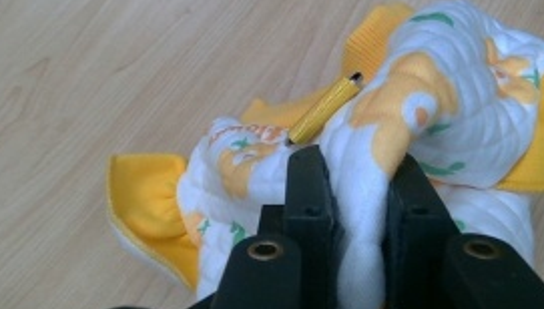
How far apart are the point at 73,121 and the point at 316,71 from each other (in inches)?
5.79

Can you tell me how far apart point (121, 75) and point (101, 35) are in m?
0.036

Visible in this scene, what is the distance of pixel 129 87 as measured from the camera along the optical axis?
26.8 centimetres

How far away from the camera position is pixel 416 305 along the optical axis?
7.9 centimetres

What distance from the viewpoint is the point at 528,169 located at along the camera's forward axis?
127mm

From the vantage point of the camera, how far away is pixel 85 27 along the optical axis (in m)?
0.291

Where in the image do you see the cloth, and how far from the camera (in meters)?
(468,105), 0.108 meters

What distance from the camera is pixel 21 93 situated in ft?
0.924

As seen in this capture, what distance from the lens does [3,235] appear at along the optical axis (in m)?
0.249

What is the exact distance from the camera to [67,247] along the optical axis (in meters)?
0.239

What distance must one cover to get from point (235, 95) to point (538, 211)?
16.8 cm

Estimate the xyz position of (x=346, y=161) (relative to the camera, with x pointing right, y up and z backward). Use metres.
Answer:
(0.016, -0.001, -0.092)

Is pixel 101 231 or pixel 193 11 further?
pixel 193 11

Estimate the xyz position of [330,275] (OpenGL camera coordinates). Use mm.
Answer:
(11, -23, -81)

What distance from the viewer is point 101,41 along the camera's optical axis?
0.284 m

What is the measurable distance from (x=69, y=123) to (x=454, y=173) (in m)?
0.227

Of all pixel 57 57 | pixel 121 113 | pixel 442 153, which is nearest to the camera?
pixel 442 153

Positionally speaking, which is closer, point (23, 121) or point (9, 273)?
point (9, 273)
